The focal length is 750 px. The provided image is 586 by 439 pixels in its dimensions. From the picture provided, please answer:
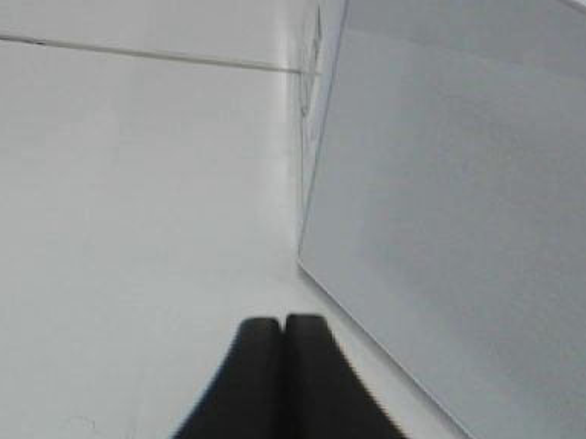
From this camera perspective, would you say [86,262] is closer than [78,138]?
Yes

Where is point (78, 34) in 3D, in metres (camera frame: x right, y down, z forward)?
(-0.194, -0.168, 0.679)

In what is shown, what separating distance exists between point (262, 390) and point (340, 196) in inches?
13.43

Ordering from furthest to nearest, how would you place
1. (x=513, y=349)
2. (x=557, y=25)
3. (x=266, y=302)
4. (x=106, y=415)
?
(x=266, y=302), (x=106, y=415), (x=513, y=349), (x=557, y=25)

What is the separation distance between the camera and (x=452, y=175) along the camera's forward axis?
0.355 metres

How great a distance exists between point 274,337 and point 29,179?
0.469 m

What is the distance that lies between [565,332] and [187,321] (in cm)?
22.6

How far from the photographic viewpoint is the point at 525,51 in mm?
296

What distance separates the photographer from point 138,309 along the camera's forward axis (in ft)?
1.536

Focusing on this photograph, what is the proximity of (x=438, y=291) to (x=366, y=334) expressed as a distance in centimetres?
9.4

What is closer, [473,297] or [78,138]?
[473,297]

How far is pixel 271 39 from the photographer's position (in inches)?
28.12

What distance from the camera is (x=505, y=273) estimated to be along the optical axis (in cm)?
35.0

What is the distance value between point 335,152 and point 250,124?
0.682ft

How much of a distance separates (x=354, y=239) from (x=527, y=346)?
11.9 cm

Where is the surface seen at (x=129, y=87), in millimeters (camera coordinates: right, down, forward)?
(-138, -111, 631)

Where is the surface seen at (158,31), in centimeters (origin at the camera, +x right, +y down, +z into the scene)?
(-12.6, -17.6, 69.9)

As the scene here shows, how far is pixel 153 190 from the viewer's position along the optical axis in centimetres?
54.5

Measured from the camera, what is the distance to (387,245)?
1.360 feet

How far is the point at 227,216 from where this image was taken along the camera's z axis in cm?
53.5

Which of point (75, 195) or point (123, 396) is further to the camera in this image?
point (75, 195)

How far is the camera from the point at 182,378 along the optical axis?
17.19 inches

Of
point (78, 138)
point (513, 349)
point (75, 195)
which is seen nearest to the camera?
point (513, 349)
